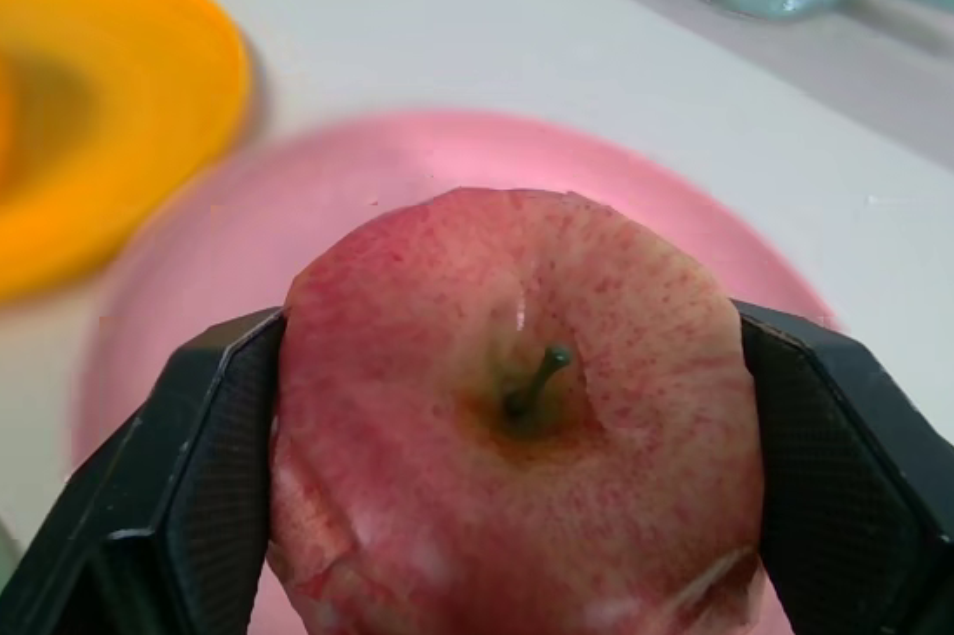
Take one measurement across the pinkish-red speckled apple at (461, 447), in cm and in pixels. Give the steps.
True span: about 5.5 cm
Opposite edges: (274, 447), (758, 447)
Span in the image = 758 - 274 = 484 px
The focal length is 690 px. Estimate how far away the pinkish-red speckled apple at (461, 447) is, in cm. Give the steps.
Depth = focal length * true span / span in the image = 690 * 5.5 / 484 = 7.8 cm
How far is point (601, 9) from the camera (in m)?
0.346
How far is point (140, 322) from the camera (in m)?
0.175
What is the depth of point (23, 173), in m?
0.210
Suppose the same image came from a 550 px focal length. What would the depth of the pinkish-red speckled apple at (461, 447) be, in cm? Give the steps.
Depth = focal length * true span / span in the image = 550 * 5.5 / 484 = 6.2 cm
